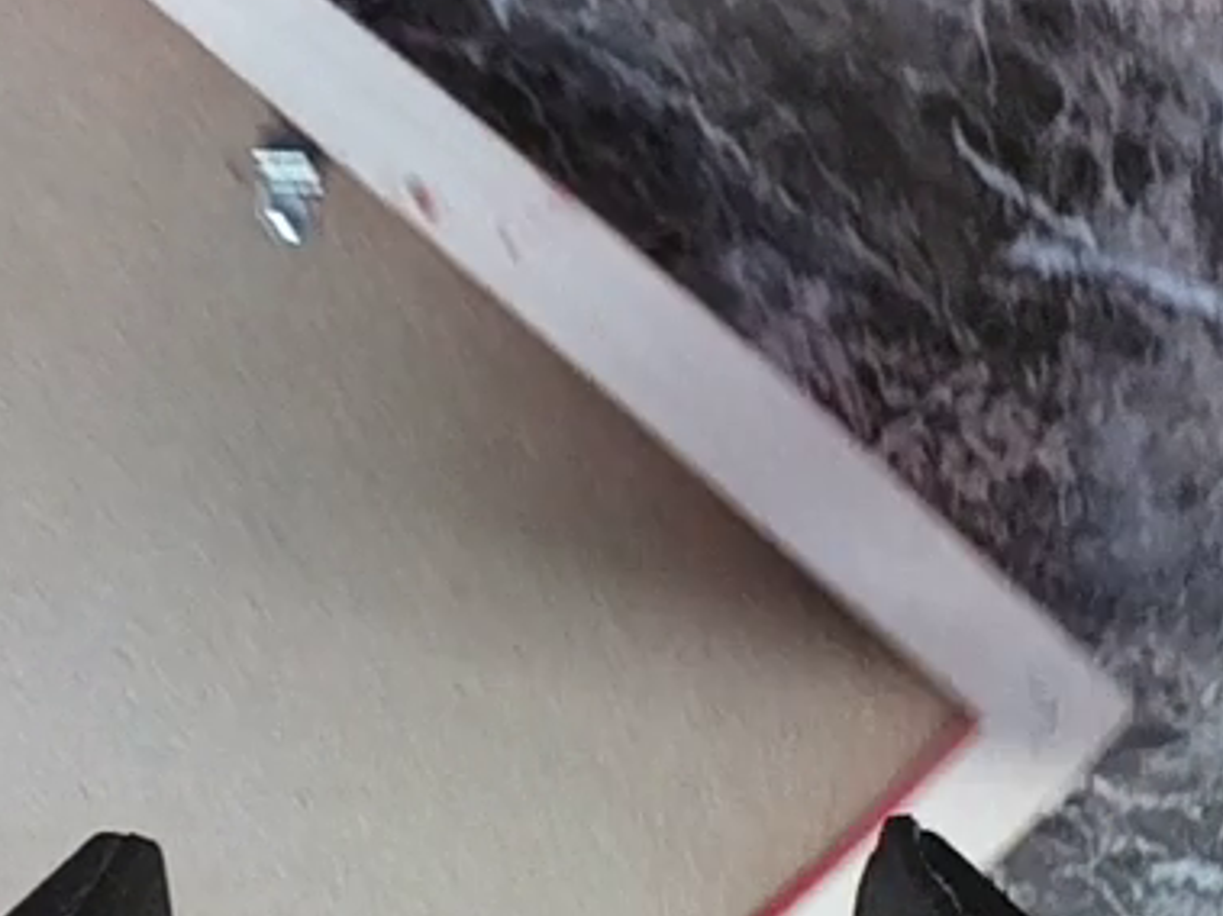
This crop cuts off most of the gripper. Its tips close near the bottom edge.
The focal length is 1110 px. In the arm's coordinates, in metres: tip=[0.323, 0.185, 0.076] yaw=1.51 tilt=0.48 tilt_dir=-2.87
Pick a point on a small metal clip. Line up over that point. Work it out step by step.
Small metal clip: pixel (285, 159)
Going straight down, the gripper lands at: (588, 694)
Gap right in the picture ≈ -0.045 m
Gap up in the picture ≈ 0.078 m
Picture right, in the arm's axes = (cos(yaw), sin(yaw)) = (cos(1.51), sin(1.51)) = (0.061, 0.998)
Picture up, in the arm's axes = (-sin(yaw), cos(yaw)) = (-0.998, 0.061)
Move = gap right × picture right + gap up × picture up = -0.045 × (0.061, 0.998) + 0.078 × (-0.998, 0.061) = (-0.081, -0.040) m
New position = tip + move = (0.323, 0.185) + (-0.081, -0.040) = (0.242, 0.145) m
Length of the move = √((-0.081)² + (-0.040)²) = 0.090 m
Lined up before moving (within 0.02 m)? 0.090 ≥ 0.02, so no
